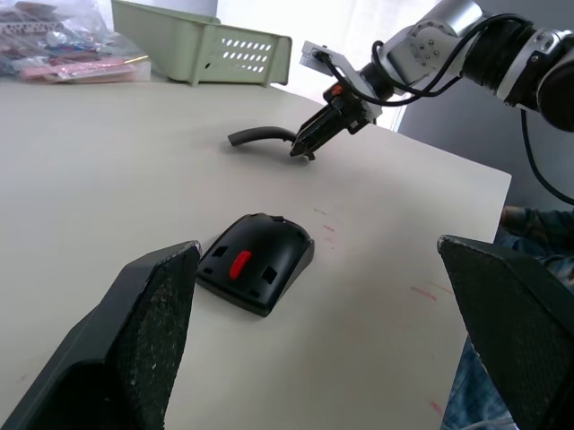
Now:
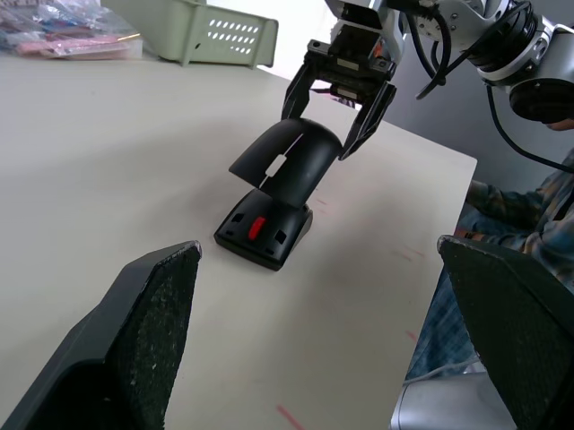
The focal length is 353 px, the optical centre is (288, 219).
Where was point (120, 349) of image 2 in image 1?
on the gripper
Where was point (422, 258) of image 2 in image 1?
[449, 295]
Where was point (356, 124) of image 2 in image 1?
moved
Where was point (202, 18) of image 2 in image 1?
[211, 38]
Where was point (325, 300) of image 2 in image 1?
[322, 357]
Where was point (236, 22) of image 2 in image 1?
[247, 41]
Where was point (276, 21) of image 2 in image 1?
[289, 38]
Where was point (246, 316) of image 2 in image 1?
[215, 383]
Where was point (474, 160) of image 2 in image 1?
[508, 176]
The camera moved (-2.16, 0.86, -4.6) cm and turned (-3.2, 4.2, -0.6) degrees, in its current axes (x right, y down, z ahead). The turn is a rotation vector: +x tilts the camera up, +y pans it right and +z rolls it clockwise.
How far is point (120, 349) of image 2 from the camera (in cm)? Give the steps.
Match in image 1: it moves with the camera, so can't triangulate
Depth ≈ 5.7 cm
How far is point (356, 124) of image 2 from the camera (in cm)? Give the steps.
Match in image 1: it moved, so can't triangulate
Depth ≈ 29.9 cm
